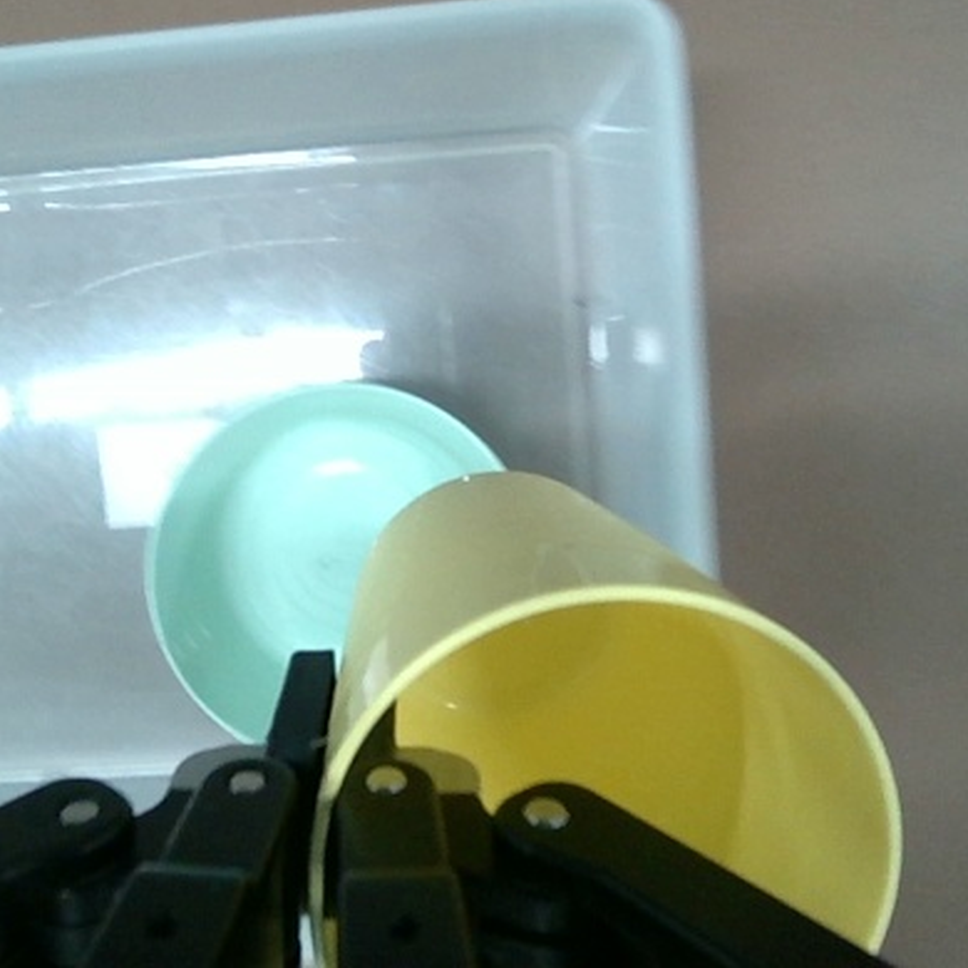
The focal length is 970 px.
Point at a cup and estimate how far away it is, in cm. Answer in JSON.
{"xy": [604, 735], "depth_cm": 18.7}
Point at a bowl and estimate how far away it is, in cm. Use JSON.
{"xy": [281, 547], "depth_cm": 34.3}
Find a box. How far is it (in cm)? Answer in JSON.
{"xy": [194, 63], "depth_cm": 25.6}
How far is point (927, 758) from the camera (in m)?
0.336
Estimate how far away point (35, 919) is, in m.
0.102
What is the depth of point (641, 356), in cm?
27.7
